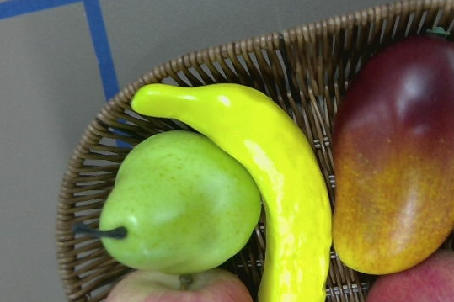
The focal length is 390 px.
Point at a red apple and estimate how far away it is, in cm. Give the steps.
Position in the image: (142, 291)
Edges: (111, 290), (247, 290)
Size in pixels = 247 - 111 = 136 px
True size ≈ 7.0 cm
Depth = focal length · true size / size in pixels = 390 · 7.0 / 136 = 20.1 cm
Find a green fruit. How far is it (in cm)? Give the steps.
Position in the image: (185, 202)
Edges: (115, 180), (250, 235)
Size in pixels = √((250 - 115)² + (235 - 180)²) = 146 px
True size ≈ 7.0 cm
Depth = focal length · true size / size in pixels = 390 · 7.0 / 146 = 18.7 cm
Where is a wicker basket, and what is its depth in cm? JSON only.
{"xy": [303, 66], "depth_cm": 20.2}
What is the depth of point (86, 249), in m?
0.224
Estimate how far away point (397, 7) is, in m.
0.176
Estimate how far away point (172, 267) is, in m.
0.176
